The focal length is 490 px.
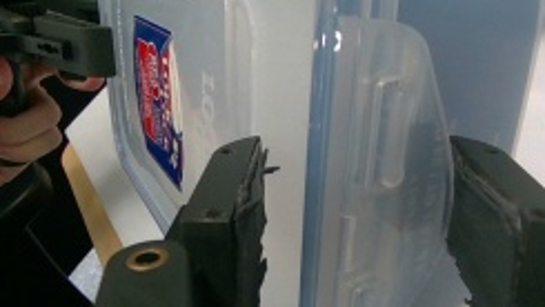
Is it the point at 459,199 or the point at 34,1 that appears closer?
the point at 459,199

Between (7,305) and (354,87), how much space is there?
49.3cm

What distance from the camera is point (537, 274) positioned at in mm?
68

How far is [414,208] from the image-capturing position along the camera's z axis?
9.5 cm

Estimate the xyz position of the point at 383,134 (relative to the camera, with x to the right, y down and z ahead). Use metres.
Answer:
(0.020, -0.003, 0.085)

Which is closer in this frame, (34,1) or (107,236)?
(34,1)

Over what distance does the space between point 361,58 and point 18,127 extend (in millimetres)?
275

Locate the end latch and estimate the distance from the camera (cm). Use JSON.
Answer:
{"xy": [388, 150], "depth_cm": 8.7}

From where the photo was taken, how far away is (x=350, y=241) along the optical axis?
0.291ft

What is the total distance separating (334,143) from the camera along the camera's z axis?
8.2cm

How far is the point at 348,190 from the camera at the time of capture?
0.280 feet

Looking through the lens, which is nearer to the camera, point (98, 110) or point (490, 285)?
point (490, 285)

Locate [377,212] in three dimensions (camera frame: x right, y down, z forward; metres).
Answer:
(0.020, 0.011, 0.090)

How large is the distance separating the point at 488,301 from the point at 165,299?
5.3 cm

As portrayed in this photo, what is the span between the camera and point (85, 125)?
47.7cm

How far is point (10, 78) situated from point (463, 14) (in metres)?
0.244

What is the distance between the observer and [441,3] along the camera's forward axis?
0.294 feet

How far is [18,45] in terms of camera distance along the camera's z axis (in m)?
0.239
